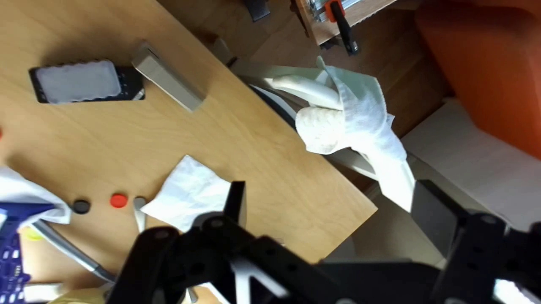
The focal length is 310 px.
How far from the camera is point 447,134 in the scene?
60.27 inches

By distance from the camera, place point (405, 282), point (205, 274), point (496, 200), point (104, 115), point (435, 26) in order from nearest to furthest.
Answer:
1. point (405, 282)
2. point (205, 274)
3. point (104, 115)
4. point (435, 26)
5. point (496, 200)

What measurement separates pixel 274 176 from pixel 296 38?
34.42 inches

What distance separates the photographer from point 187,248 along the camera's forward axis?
0.361ft

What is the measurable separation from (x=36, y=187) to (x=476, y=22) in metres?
1.183

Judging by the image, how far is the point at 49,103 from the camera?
49.2 cm

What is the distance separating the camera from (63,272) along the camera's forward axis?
677 mm

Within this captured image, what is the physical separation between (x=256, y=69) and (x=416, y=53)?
1202mm

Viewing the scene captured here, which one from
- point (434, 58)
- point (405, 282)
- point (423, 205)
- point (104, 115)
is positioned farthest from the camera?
point (434, 58)

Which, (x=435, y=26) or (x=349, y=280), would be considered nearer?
(x=349, y=280)

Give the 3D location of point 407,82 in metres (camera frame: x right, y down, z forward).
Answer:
(0.705, -0.373, 1.620)

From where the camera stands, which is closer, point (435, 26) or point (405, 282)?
point (405, 282)

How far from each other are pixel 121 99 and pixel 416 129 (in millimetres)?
1564

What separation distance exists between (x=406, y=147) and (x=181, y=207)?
136.1cm

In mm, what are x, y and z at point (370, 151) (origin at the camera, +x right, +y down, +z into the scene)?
(183, -4, 581)

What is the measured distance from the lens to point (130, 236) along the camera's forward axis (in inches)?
26.83

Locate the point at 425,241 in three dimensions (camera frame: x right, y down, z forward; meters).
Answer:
(0.699, 0.402, 1.417)

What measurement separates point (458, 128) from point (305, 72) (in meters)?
1.317

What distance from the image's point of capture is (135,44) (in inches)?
20.48

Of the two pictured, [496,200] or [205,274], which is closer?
[205,274]

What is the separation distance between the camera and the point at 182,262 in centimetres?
11.0

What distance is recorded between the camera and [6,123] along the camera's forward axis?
530mm

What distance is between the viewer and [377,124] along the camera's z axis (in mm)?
504
